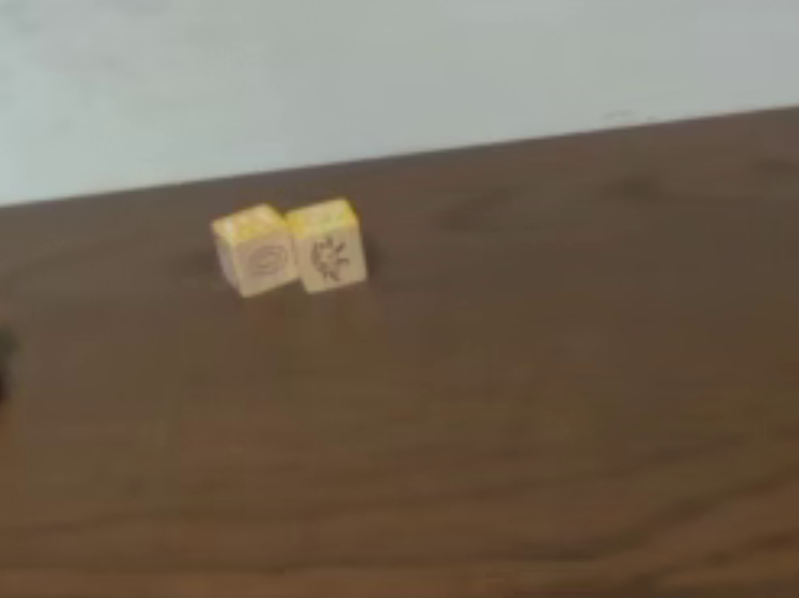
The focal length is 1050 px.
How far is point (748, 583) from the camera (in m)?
0.30
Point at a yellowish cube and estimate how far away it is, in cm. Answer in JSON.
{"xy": [318, 224], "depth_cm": 47.3}
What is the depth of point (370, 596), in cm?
32.1
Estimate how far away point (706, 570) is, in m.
0.31
